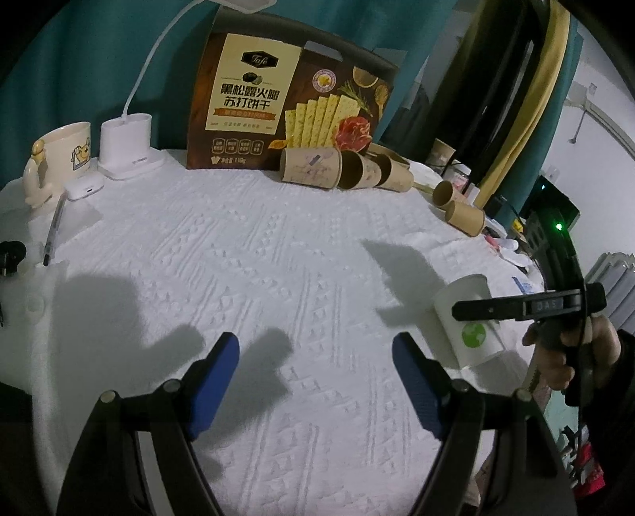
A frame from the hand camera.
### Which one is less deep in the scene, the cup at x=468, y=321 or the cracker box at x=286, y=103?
The cup is closer to the camera.

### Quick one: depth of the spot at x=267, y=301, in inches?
About 8.0 in from the camera.

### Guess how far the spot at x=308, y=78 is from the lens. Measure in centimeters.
Maybe 28.7 cm.

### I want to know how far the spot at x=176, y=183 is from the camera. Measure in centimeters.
About 28.3 cm.

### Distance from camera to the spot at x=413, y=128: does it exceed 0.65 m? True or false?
true

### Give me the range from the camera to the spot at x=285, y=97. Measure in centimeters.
Roughly 30.0 cm.

